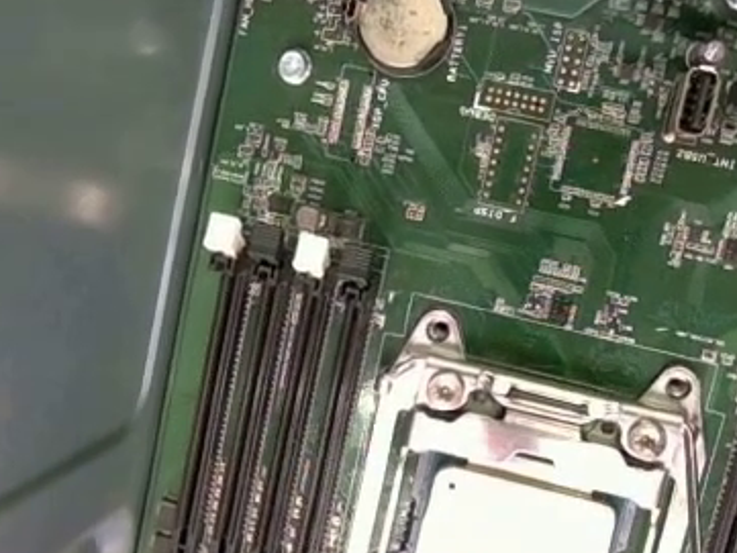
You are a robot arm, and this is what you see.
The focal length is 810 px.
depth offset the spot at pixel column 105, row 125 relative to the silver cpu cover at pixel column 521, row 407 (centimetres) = -3
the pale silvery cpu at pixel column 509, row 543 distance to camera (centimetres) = 18
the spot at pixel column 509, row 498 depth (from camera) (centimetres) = 18
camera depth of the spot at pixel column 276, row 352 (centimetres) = 19
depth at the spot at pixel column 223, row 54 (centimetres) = 19
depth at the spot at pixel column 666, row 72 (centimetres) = 17
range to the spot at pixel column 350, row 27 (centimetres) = 18
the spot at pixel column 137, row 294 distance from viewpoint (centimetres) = 18
